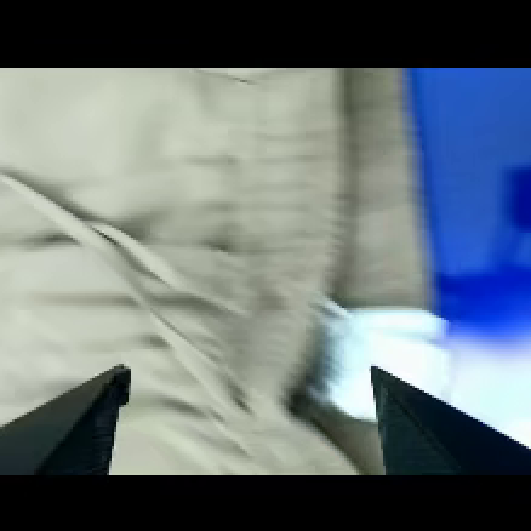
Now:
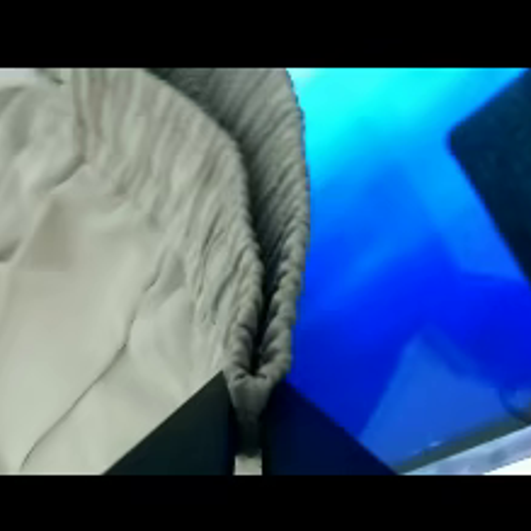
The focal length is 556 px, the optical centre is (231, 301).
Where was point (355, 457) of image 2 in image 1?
on the gripper
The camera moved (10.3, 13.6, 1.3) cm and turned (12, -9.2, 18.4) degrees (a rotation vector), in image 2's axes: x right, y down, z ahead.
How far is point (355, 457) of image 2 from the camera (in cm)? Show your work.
Match in image 1: it moves with the camera, so can't triangulate
Depth by eye ≈ 12.9 cm
